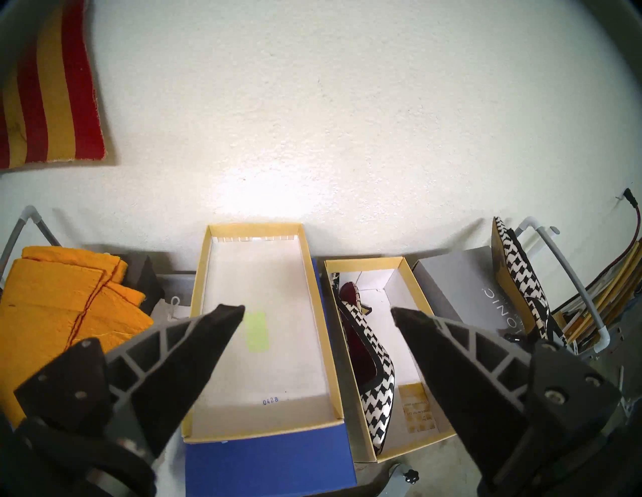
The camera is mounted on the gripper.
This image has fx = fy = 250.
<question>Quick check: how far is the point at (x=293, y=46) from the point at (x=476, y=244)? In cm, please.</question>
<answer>I'd say 52.9 cm.</answer>
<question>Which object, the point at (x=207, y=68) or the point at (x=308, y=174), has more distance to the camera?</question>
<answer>The point at (x=308, y=174), I'd say.</answer>
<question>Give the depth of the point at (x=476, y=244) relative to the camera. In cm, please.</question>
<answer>It's roughly 52.8 cm from the lens.</answer>
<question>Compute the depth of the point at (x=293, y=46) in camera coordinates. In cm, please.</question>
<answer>Depth: 22.0 cm.</answer>
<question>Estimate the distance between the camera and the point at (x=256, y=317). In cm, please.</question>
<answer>Around 30.9 cm.</answer>
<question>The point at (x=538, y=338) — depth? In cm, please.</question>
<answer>Depth: 27.0 cm.</answer>
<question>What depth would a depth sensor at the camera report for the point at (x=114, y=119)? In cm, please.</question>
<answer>24.0 cm or so.</answer>
